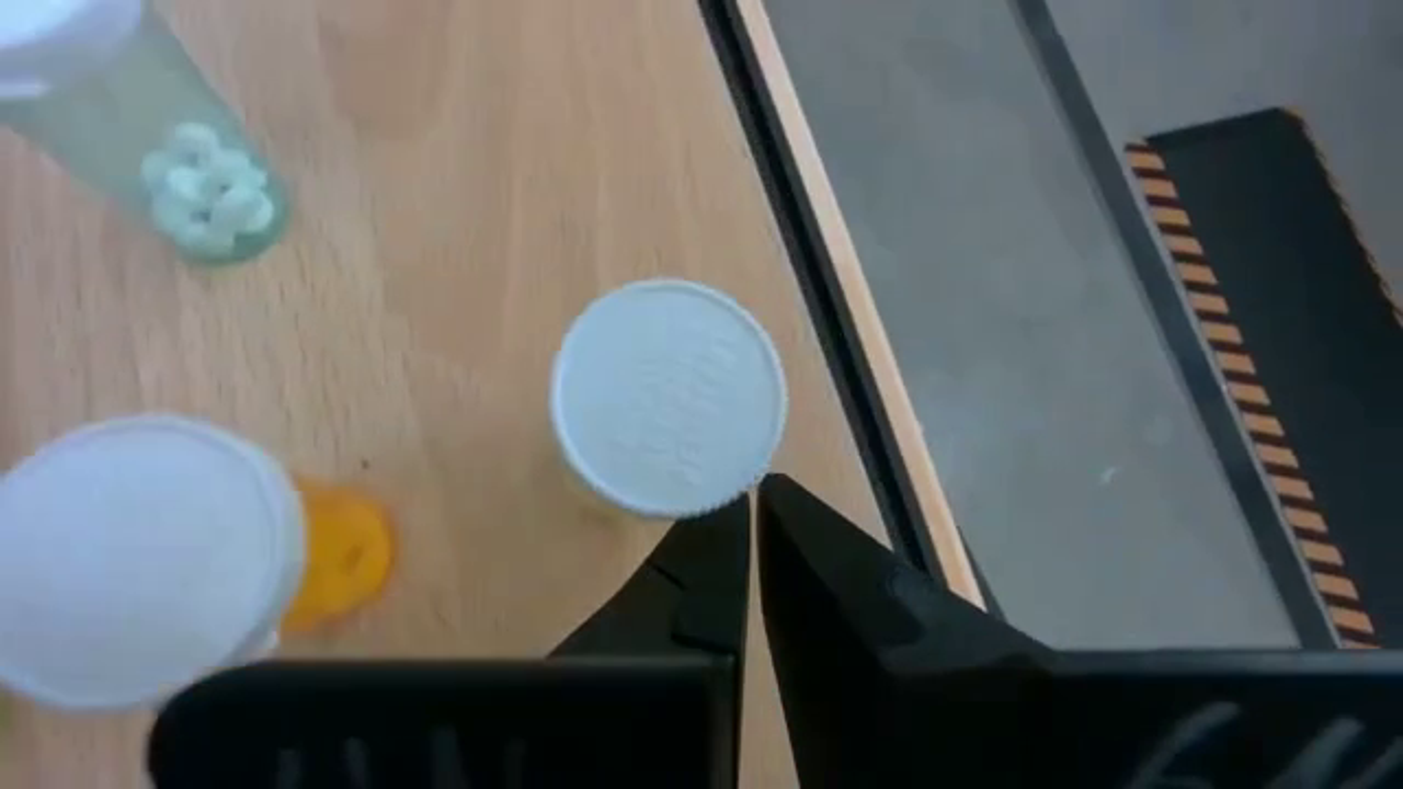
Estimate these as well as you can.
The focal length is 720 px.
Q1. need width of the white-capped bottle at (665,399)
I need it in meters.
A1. 0.026 meters

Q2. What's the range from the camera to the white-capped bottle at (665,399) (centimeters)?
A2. 7.7 centimeters

